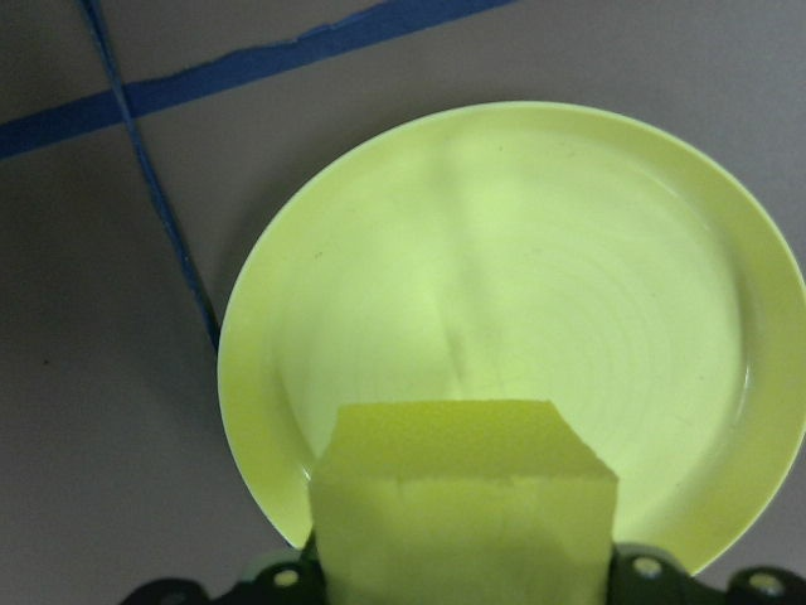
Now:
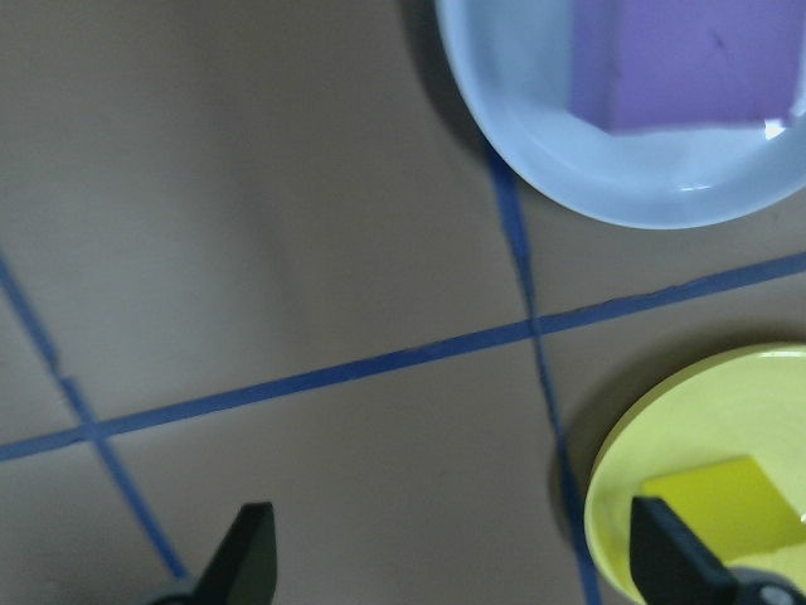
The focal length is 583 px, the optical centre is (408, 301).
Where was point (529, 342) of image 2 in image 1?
[127, 135]
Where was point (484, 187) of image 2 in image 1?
out of view
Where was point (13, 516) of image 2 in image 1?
out of view
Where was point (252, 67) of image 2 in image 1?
out of view
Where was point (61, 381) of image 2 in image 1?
out of view
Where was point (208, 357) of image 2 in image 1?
out of view
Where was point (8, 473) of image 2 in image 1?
out of view
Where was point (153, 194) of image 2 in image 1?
out of view
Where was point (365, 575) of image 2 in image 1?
out of view
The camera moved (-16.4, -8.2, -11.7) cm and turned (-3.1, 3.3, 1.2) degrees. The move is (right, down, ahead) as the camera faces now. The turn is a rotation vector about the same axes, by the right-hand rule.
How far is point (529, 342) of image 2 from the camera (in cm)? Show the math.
Match in image 1: (127, 135)
Lens distortion: small
With the camera's turn undone = (127, 135) rotated by (3.1, -3.3, -1.2) degrees = (75, 101)
Disparity in x = 75 - 529 = -454 px
Pixels from centre = 75 - 408 = -333 px
Depth = (focal length * move right - pixels from centre * move ahead) / disparity = (583 * (-16.4) - (-333) * (-11.7)) / (-454) = (-9561.2 - 3896.1) / (-454) = -13457.3 / (-454) = 29.6 cm
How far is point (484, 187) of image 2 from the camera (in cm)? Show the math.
Match in image 1: out of view, so can't triangulate
Depth by eye: about 26.5 cm
